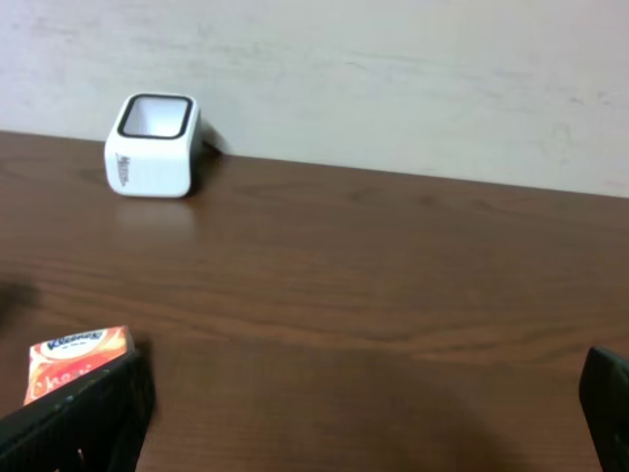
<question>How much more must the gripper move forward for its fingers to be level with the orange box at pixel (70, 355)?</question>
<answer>4.8 in forward.</answer>
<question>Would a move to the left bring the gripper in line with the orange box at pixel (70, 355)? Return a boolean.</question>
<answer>True</answer>
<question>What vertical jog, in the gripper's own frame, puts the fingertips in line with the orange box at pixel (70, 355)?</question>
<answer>3.8 in down.</answer>
